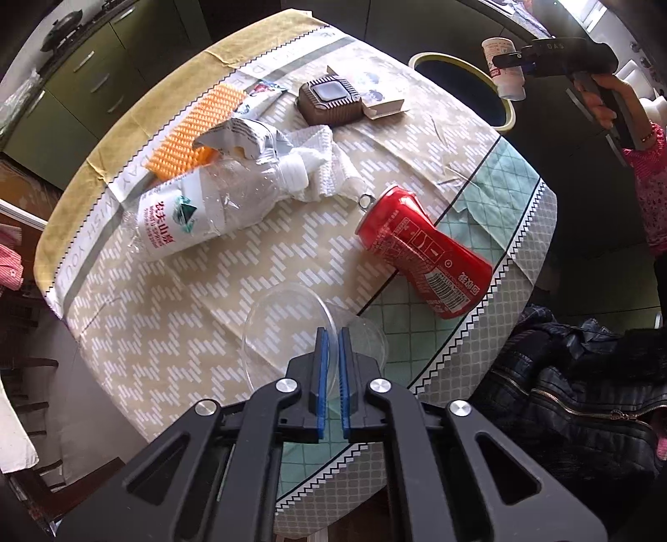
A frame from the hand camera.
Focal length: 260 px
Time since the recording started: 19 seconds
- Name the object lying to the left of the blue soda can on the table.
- The can is red, not blue; a clear plastic bottle lies to its left.
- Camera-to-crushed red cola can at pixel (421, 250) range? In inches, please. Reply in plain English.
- Depth: 6.6 in.
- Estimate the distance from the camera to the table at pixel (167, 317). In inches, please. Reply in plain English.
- It's about 8.5 in away.
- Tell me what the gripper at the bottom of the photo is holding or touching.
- A clear plastic cup
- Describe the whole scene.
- A gripper reaches over a cloth-covered table scattered with used packaging, including a plastic bottle, a dented can and a transparent cup. On the right, a person in a patterned pink sleeve holds another black gripper with a paper cup near a bin. Green cabinets are visible in the upper left.
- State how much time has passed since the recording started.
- 19 seconds
